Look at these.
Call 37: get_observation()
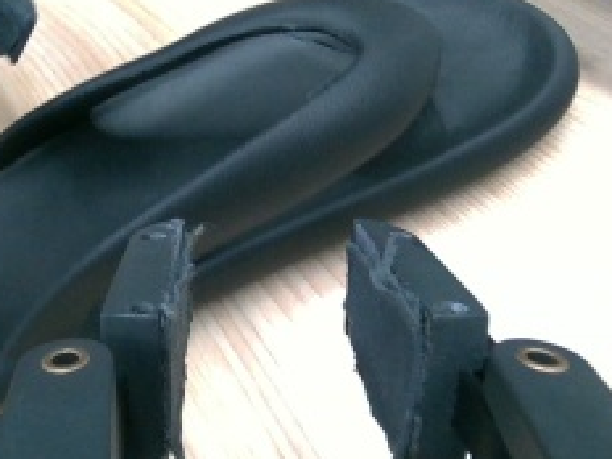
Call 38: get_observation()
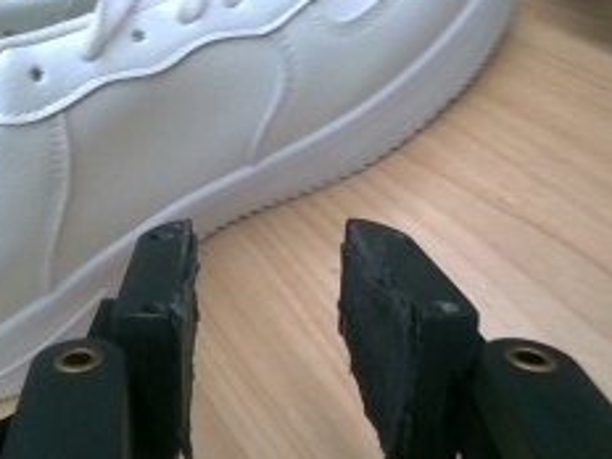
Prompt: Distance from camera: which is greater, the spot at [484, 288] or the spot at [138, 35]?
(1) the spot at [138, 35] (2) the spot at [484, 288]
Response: 2

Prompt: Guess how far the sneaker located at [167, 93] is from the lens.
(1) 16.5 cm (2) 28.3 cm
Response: 1

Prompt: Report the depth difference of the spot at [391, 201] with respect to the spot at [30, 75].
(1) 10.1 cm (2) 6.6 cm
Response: 2

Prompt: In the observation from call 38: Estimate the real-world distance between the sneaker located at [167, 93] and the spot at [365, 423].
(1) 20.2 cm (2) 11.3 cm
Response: 2

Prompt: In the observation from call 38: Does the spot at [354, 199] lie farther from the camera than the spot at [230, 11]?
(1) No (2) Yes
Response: 2

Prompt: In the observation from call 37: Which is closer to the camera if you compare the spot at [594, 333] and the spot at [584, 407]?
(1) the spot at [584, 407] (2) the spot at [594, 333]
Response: 1

